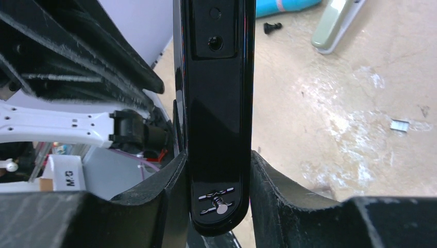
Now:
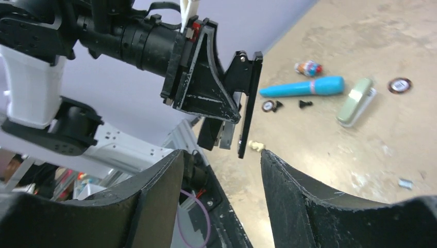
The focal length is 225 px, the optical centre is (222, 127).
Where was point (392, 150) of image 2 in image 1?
[385, 80]
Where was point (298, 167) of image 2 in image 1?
[265, 114]
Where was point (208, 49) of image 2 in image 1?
moved
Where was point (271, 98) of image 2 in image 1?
hidden
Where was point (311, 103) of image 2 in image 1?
[280, 25]
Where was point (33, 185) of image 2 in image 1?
[11, 159]
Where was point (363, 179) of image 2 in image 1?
[344, 123]
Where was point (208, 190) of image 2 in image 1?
[170, 149]
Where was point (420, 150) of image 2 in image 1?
[425, 75]
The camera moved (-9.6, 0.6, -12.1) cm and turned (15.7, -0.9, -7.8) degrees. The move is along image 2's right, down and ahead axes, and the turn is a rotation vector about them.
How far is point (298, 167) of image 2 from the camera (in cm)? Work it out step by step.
Same point in image 1: (265, 114)
Lens distortion: small
With the camera's turn undone = (265, 114) rotated by (-15.7, 0.9, 7.8) degrees = (267, 183)
Parallax in x = 267 - 298 = -31 px
Pixels from centre = 267 - 222 = 45 px
Depth = (focal length × move right - pixels from centre × move ahead) / parallax = (225 × (-9.6) - 45 × (-12.1)) / (-31) = (-2160 - (-544.5)) / (-31) = -1615.5 / (-31) = 52.1 cm
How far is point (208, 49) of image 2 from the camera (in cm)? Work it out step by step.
Same point in image 1: it moved, so can't triangulate
Estimated depth ≈ 23.4 cm
